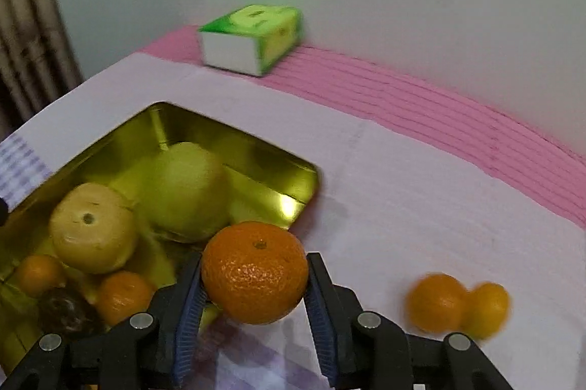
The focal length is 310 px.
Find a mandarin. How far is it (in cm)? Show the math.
Location: (254, 272)
Opposite edges: (200, 273), (308, 273)
Size in the image = 308 - 200 = 108 px
Real size: about 3.6 cm
Distance = focal length * real size / size in the image = 310 * 3.6 / 108 = 10.3 cm
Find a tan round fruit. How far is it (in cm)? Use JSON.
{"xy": [93, 228], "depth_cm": 18.9}
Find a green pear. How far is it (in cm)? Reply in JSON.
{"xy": [186, 191], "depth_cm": 19.1}
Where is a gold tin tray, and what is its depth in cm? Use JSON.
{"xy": [234, 137], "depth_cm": 24.2}
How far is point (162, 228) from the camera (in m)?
0.198
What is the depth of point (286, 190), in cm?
24.6
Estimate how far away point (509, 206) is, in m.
0.225
